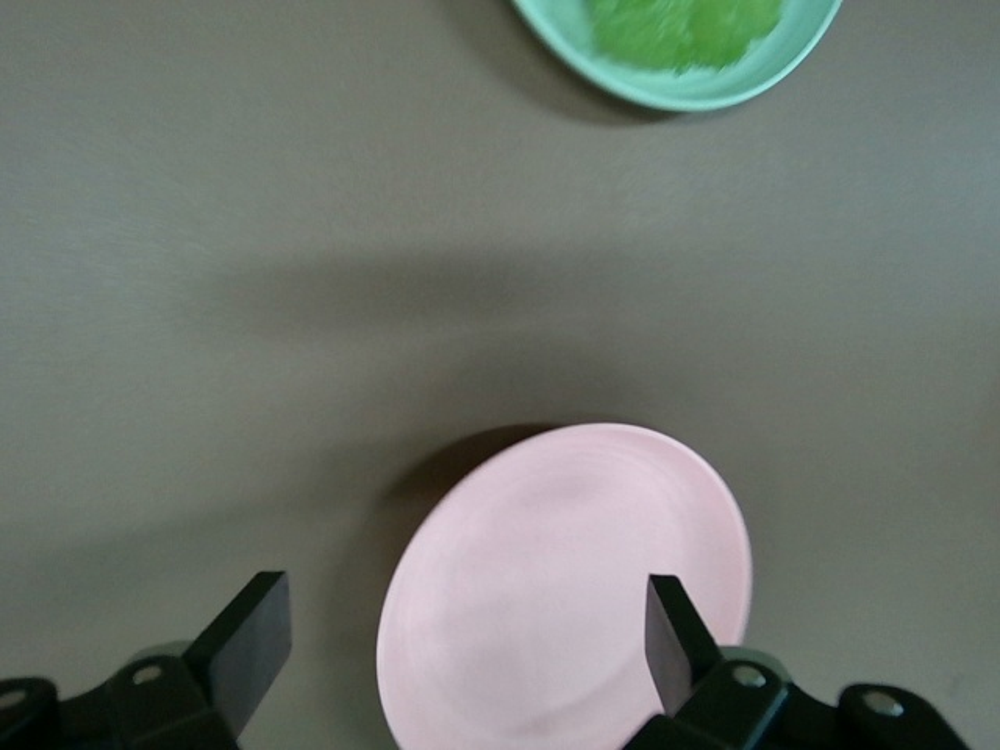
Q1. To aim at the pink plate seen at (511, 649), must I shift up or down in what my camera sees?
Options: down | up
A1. down

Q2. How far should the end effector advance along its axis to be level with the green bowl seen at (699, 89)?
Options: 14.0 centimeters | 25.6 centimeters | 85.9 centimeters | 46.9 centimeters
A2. 14.0 centimeters

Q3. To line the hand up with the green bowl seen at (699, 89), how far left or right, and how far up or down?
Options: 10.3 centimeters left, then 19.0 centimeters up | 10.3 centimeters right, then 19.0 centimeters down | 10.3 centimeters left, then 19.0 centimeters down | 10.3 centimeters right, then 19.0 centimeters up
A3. 10.3 centimeters right, then 19.0 centimeters up

